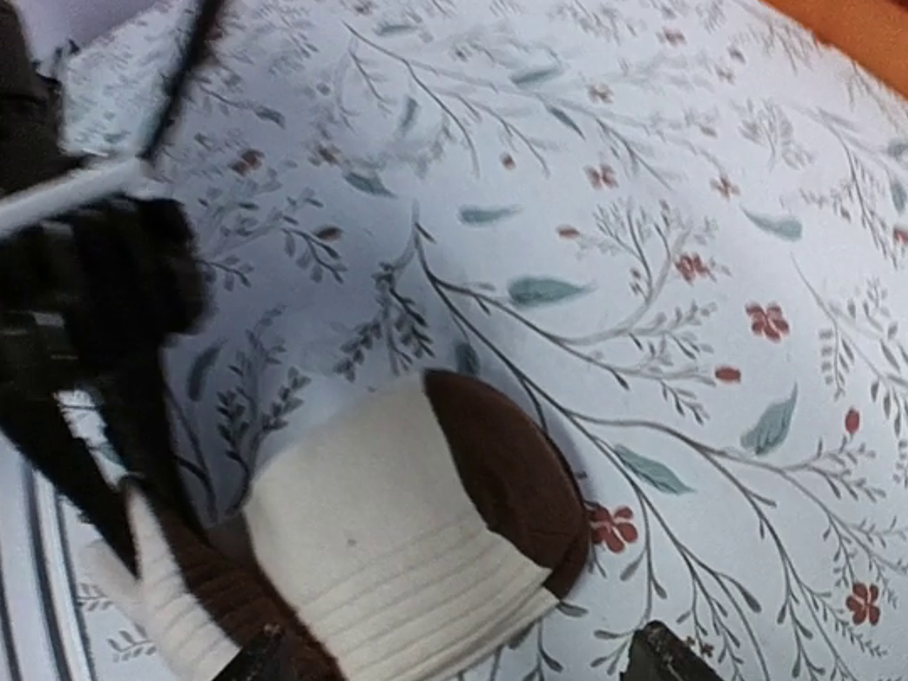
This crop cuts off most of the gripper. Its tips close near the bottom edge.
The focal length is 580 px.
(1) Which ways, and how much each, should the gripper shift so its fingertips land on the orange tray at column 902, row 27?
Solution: Right by 24.9 centimetres; up by 16.4 centimetres; forward by 20.9 centimetres.
